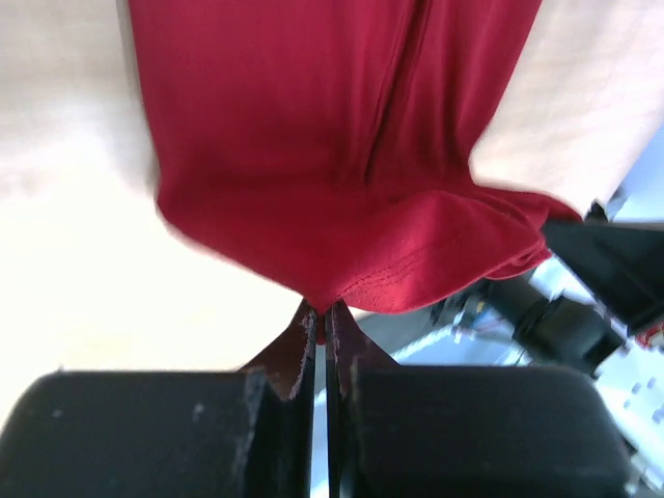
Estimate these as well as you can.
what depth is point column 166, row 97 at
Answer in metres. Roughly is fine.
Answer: approximately 0.17 m
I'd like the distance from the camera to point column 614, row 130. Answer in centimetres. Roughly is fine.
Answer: approximately 46 cm
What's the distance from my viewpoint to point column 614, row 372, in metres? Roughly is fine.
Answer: approximately 0.41 m
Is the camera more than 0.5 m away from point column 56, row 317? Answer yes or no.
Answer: no
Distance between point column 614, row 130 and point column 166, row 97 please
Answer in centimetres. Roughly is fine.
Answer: approximately 49 cm
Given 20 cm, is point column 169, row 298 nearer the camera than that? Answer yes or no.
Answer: no
